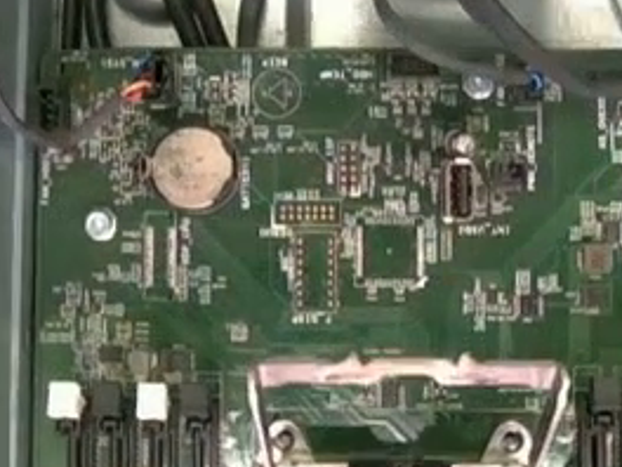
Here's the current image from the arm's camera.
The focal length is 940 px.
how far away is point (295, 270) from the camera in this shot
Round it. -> The camera is separated from point (295, 270) by 9 in.
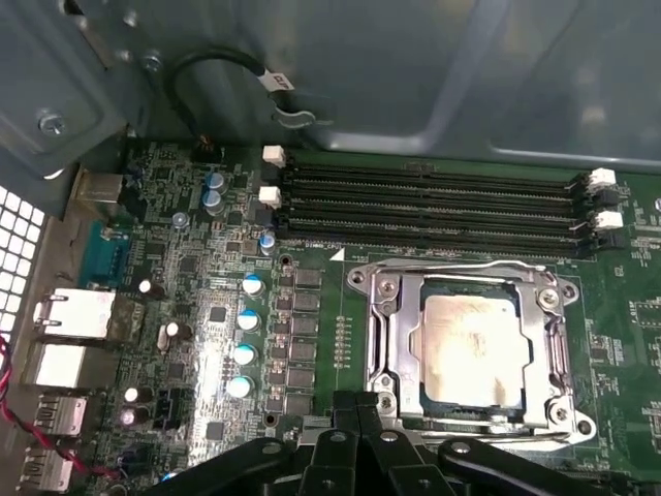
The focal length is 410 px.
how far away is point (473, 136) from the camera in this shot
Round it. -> The camera is separated from point (473, 136) by 7 in.
